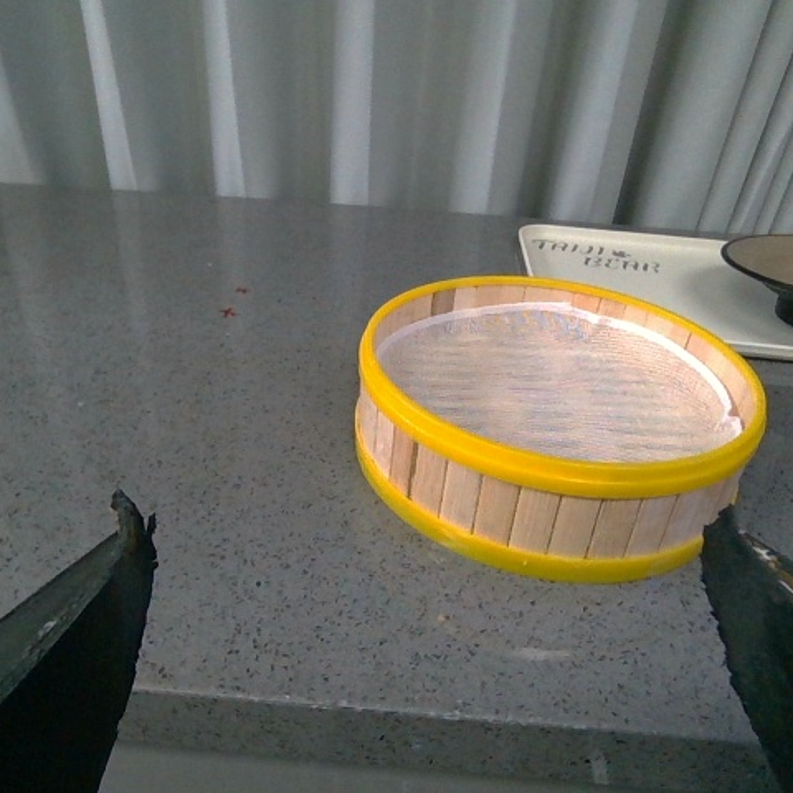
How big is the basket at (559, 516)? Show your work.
Real span ~ 18.6 cm
Edge pixels: (361, 381), (739, 475)
Span in the image = sqrt((739 - 361)**2 + (475 - 381)**2) = 390 px
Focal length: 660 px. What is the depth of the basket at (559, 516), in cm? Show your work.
Distance from the camera = focal length * real span / span in the image = 660 * 18.6 / 390 = 31.5 cm
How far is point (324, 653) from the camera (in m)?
0.270
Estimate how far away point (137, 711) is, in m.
0.258
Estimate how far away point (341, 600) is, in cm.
29.4
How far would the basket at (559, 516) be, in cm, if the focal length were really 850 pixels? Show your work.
Distance from the camera = focal length * real span / span in the image = 850 * 18.6 / 390 = 40.5 cm
